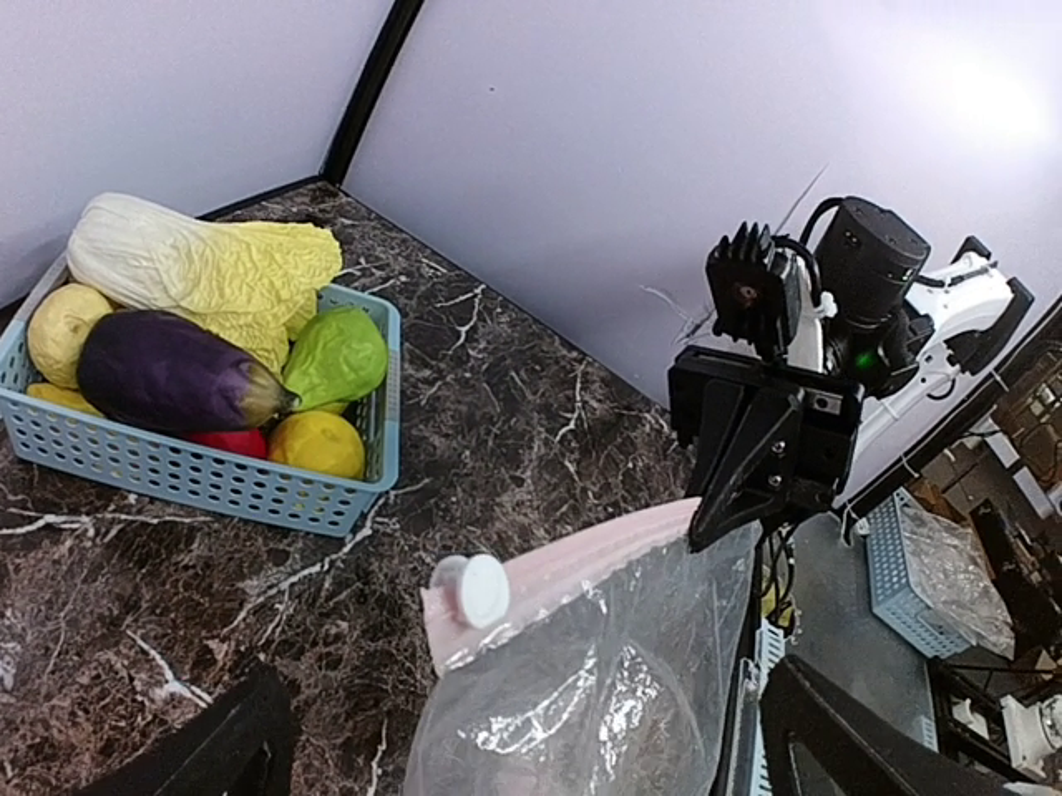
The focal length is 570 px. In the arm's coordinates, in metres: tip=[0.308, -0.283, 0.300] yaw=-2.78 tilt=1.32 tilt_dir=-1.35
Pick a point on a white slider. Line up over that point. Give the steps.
White slider: pixel (472, 589)
Going straight down, the gripper lands: below the image
Gap right in the image: about -0.012 m
Gap up in the image: about 0.022 m
Image right, in the arm's axes = (cos(yaw), sin(yaw)) = (cos(-2.78), sin(-2.78)) = (-0.935, -0.354)
Image up, in the arm's axes = (-sin(yaw), cos(yaw)) = (0.354, -0.935)
Move = gap right * image right + gap up * image up = -0.012 * (-0.935, -0.354) + 0.022 * (0.354, -0.935) = (0.019, -0.016) m
Goal = tip + move = (0.308, -0.283) + (0.019, -0.016) = (0.327, -0.299) m
Distance to move = sqrt(0.019^2 + (-0.016)^2) = 0.025 m
Lined up to begin with (within 0.02 m)? 0.025 >= 0.02, so no
